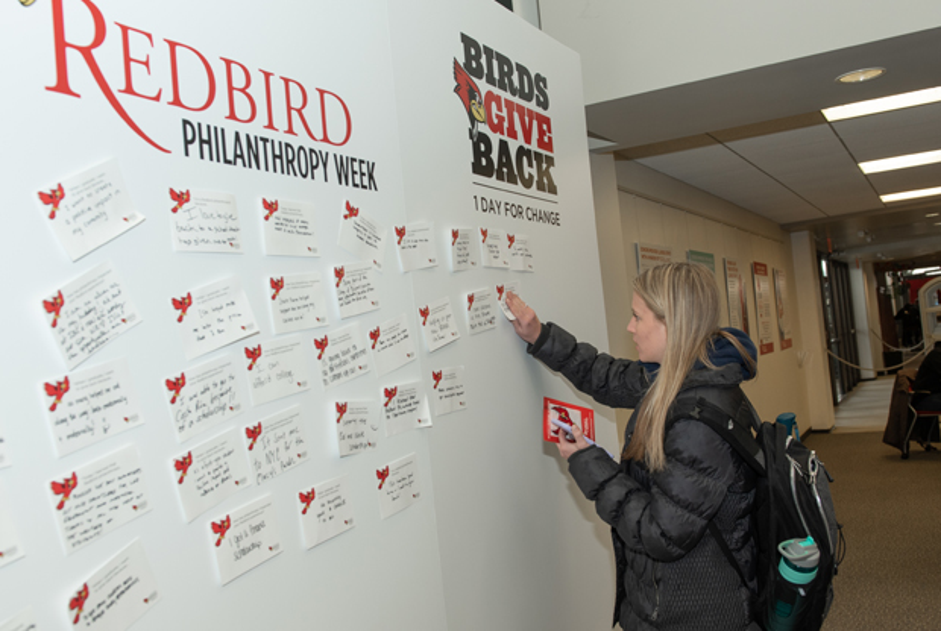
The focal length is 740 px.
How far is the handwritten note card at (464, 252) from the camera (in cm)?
187.1
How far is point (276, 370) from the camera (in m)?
1.294
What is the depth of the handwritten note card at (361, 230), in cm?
153.8
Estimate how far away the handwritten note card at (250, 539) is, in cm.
121.0
